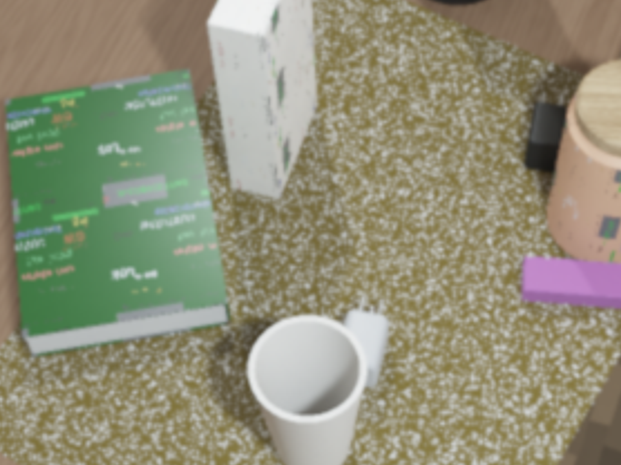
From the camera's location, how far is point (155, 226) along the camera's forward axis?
94.0cm

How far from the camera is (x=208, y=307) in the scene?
910 millimetres

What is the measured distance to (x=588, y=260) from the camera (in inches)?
36.92

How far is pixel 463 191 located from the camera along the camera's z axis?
982 mm

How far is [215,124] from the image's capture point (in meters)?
1.021

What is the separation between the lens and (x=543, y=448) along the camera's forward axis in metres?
0.877
